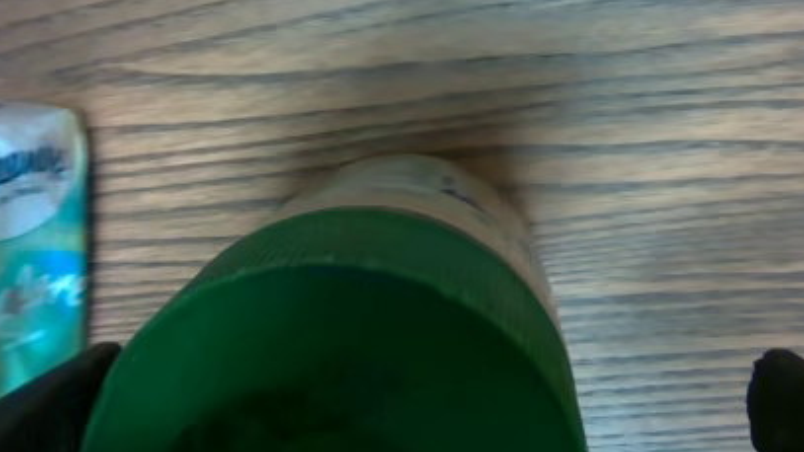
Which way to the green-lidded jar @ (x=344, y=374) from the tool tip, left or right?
left

